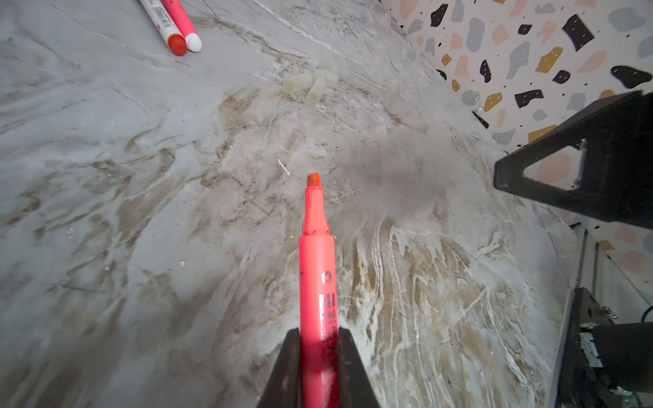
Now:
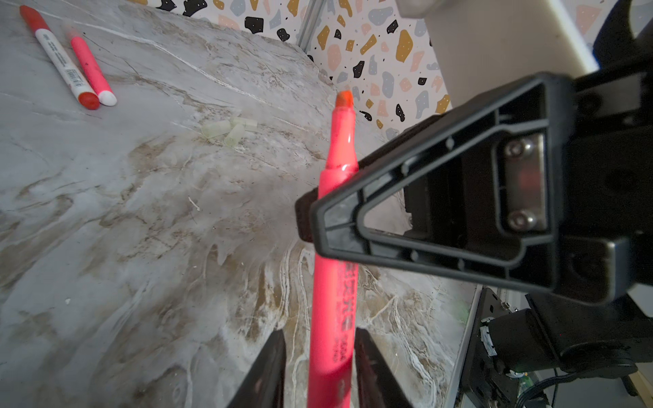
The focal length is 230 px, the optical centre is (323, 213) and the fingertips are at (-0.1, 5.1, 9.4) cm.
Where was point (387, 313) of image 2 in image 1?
[480, 306]
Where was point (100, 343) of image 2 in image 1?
[215, 311]
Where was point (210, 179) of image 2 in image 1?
[295, 140]
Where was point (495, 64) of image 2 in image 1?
out of view
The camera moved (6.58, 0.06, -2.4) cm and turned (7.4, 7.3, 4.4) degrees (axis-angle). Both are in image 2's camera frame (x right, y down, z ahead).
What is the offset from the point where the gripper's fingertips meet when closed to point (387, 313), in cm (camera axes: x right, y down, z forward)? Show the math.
Same point in image 1: (480, 306)
Lens distortion: small
Without the rotation = (480, 306) rotated by (-7.4, -7.3, -4.4) degrees = (455, 322)
Disparity in x = 455 - 387 = 68 px
Pixels from centre = 455 - 323 = 132 px
Depth = (focal length * move right - pixels from centre * move ahead) / disparity = (230 * 6.58 - 132 * (-2.4)) / 68 = (1513.4 - (-316.8)) / 68 = 1830.2 / 68 = 26.9 cm
Right of the camera: about 7.6 cm
Down from the camera: about 10.9 cm
From the fingertips = (right, down, depth) - fingertips = (7.6, 10.9, 26.9) - (-0.1, 5.1, 9.4) = (7.7, 5.8, 17.5) cm
Would the fingertips close on that exact spot? no
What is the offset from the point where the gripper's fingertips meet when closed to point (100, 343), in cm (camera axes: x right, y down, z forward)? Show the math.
Same point in image 1: (215, 311)
Lens distortion: small
Without the rotation = (215, 311) rotated by (-7.4, -7.3, -4.4) degrees = (177, 368)
Disparity in x = 177 - 100 = 77 px
Pixels from centre = 177 - 323 = -146 px
Depth = (focal length * move right - pixels from centre * move ahead) / disparity = (230 * 6.58 - (-146) * (-2.4)) / 77 = (1513.4 - 350.4) / 77 = 1163 / 77 = 15.1 cm
Right of the camera: about -14.7 cm
Down from the camera: about 8.0 cm
From the fingertips = (right, down, depth) - fingertips = (-14.7, 8.0, 15.1) - (-0.1, 5.1, 9.4) = (-14.6, 2.9, 5.7) cm
Would the fingertips close on that exact spot? no
